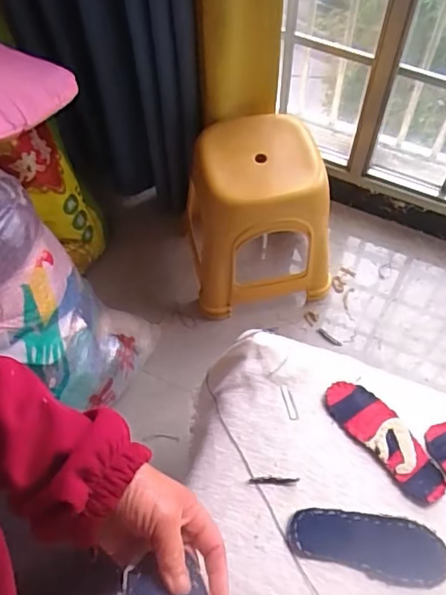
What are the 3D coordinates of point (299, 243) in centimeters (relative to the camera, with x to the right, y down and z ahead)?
(21.0, -14.8, 152.5)

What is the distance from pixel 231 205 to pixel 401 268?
748mm

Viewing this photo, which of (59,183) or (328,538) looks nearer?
(328,538)

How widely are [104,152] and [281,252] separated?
0.55 metres

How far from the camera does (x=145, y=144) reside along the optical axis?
146.8 centimetres

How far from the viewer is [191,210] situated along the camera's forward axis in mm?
1409

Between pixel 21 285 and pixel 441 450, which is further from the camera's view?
pixel 21 285

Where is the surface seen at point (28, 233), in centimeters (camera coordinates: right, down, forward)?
(-33.6, -11.2, 98.4)

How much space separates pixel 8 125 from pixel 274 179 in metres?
0.53

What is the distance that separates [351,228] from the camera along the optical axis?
60.41 inches

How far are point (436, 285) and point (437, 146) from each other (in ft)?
1.38

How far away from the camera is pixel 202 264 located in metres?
1.37

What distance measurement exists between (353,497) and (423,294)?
1055mm

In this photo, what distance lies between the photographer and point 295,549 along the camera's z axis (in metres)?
0.77

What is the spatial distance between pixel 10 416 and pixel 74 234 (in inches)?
36.81

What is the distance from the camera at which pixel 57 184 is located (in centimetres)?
117.6

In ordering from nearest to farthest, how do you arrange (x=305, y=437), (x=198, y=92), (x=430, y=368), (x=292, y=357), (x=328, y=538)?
(x=328, y=538) < (x=305, y=437) < (x=292, y=357) < (x=198, y=92) < (x=430, y=368)

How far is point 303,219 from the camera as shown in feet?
3.73

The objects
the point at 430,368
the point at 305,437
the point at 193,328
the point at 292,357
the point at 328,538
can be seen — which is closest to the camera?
the point at 328,538

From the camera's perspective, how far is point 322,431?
0.86m

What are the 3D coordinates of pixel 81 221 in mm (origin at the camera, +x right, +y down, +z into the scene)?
(-318, -173, 1277)

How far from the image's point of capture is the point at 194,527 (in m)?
0.45

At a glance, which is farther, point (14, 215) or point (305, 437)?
point (14, 215)
